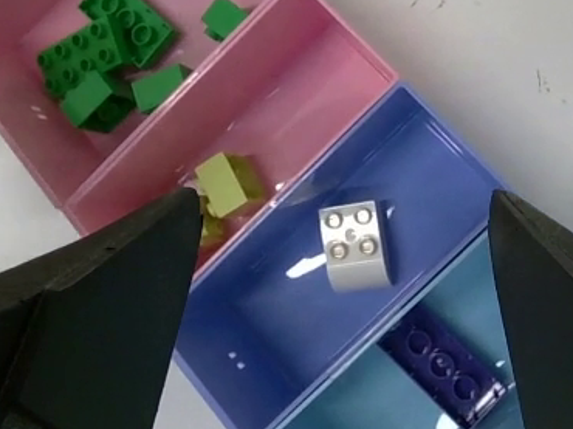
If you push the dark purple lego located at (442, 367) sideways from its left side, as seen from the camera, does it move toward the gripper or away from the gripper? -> away from the gripper
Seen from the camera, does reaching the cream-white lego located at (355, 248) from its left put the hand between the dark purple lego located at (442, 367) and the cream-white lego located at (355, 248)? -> no
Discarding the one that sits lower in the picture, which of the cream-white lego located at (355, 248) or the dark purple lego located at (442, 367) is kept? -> the cream-white lego
